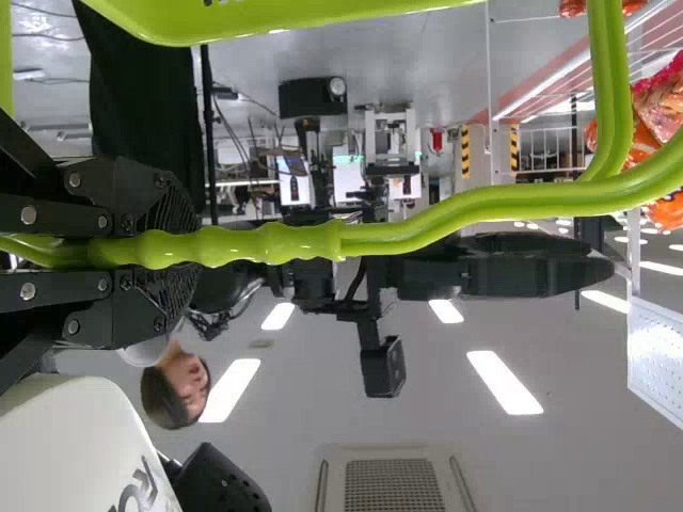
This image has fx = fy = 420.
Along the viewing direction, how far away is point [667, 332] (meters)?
0.689 metres
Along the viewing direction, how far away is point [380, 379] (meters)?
0.375 metres
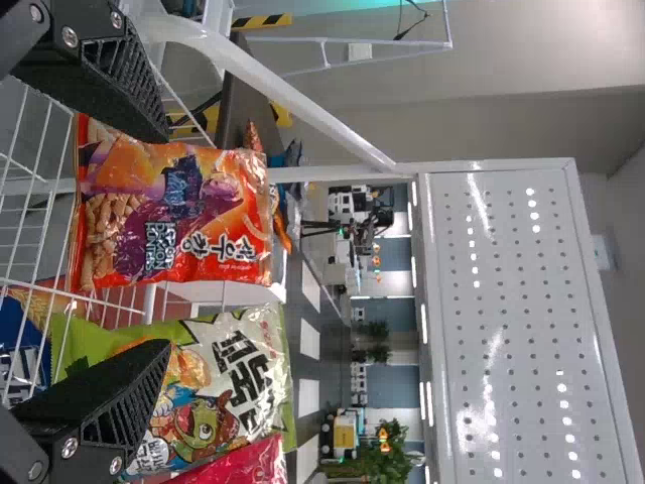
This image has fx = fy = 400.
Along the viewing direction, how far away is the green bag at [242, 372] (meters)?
0.426 metres
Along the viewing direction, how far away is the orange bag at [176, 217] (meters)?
0.419 metres
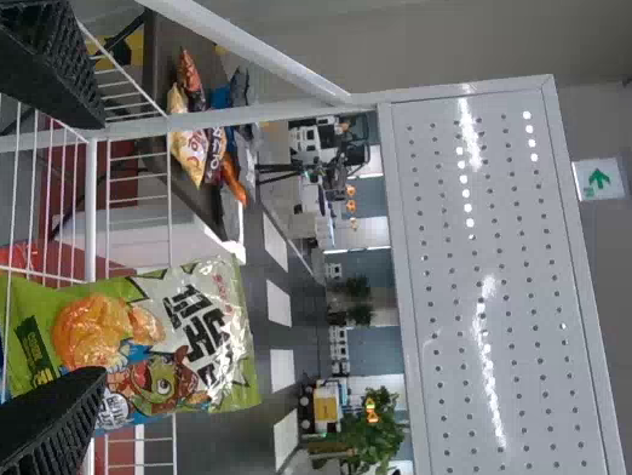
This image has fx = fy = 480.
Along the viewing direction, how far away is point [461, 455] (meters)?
0.465 metres
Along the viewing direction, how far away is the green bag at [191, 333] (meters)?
0.475 metres
